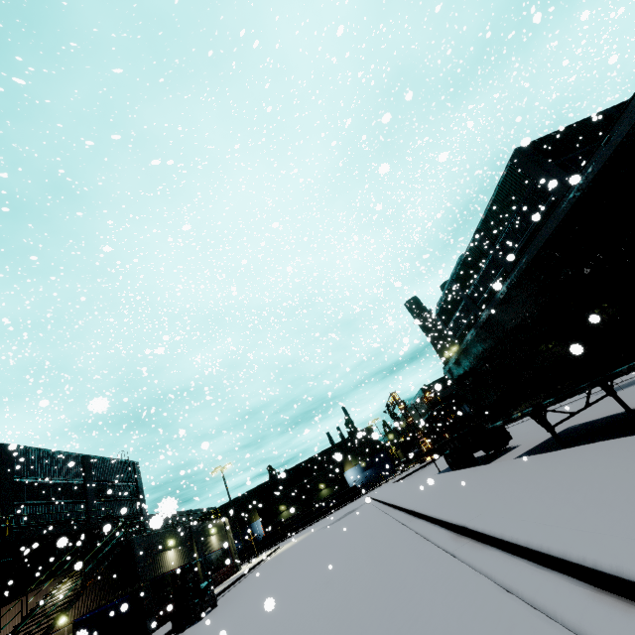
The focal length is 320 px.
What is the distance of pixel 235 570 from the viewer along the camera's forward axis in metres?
31.0

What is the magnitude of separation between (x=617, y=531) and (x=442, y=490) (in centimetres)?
842

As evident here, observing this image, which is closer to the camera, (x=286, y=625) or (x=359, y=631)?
(x=359, y=631)

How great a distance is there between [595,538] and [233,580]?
2668 cm

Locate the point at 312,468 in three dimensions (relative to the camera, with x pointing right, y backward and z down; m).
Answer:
(-1.16, -67.69, 32.26)

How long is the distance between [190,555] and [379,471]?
49.6m

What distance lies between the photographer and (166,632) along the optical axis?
45.9ft

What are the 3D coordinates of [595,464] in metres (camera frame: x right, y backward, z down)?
(3.97, -4.52, 2.10)

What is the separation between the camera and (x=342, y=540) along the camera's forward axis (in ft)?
46.2

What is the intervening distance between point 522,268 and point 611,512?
5.17m

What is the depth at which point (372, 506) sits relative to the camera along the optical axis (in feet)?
74.4

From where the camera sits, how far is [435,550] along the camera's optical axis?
581 centimetres

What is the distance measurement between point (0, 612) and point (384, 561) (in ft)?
84.2

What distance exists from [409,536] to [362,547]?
9.20 ft

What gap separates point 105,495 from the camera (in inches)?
1212

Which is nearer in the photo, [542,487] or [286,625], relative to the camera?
[542,487]

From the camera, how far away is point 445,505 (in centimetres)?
755

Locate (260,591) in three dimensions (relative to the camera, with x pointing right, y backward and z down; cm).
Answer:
(-227, -1266, 1094)

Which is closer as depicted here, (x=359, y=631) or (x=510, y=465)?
(x=359, y=631)

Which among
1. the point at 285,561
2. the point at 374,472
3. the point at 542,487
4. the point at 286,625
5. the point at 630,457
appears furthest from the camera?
the point at 374,472

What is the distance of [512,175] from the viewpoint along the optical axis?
23969mm

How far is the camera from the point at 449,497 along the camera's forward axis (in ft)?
27.0

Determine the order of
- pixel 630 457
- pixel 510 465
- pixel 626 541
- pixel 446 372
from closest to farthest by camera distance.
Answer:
pixel 626 541
pixel 630 457
pixel 510 465
pixel 446 372
